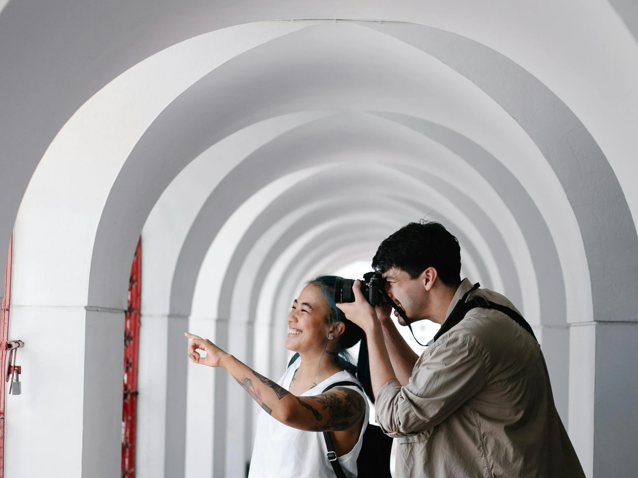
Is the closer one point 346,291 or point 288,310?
point 346,291

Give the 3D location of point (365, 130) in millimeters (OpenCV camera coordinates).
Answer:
(383, -900, 7701)

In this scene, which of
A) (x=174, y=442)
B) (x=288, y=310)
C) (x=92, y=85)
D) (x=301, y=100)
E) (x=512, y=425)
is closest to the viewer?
(x=512, y=425)

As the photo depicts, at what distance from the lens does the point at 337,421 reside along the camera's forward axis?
3364 millimetres

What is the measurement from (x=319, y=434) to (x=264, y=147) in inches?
171

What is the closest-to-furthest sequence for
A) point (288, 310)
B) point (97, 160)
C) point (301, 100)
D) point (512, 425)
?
1. point (512, 425)
2. point (97, 160)
3. point (301, 100)
4. point (288, 310)

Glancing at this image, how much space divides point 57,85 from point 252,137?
12.9 ft

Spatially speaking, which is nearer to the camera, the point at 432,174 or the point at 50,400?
the point at 50,400

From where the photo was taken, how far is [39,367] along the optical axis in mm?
5204

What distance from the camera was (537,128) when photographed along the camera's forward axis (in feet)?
16.6

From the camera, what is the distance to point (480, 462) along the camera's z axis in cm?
302

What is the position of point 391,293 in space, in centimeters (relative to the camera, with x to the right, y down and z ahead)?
(26, 20, 337)

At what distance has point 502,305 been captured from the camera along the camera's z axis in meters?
3.25

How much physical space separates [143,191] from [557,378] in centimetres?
308

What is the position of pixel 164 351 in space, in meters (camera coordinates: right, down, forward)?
(-1.27, 0.93, 7.78)

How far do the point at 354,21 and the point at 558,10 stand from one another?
183 centimetres

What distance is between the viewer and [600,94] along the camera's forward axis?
340cm

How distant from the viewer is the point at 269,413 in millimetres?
3270

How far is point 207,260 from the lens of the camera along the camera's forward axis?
9927 millimetres

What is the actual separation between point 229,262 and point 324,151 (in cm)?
194

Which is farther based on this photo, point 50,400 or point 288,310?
point 288,310

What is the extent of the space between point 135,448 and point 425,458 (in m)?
5.32

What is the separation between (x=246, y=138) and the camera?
24.3 feet
